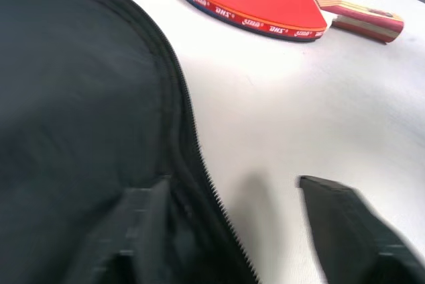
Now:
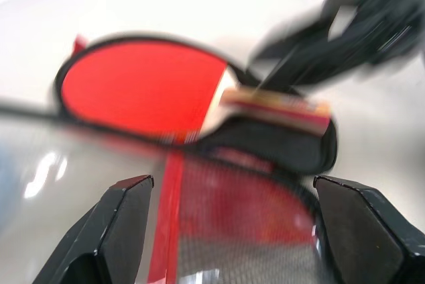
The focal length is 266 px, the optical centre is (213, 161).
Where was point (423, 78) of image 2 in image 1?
out of view
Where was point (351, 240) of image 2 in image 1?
on the gripper
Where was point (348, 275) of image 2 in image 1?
on the gripper
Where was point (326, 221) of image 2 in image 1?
on the gripper
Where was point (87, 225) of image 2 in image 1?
on the gripper
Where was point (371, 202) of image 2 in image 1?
on the gripper
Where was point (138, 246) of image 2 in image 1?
on the gripper
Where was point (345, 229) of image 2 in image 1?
on the gripper
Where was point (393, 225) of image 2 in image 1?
on the gripper
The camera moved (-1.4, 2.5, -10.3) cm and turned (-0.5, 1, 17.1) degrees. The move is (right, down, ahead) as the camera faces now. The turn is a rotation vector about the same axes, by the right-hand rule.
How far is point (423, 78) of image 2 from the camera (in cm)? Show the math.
Match in image 1: out of view, so can't triangulate
Depth by eye ≈ 32.0 cm
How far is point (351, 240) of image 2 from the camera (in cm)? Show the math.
Match in image 1: it moves with the camera, so can't triangulate
Depth by eye ≈ 7.7 cm
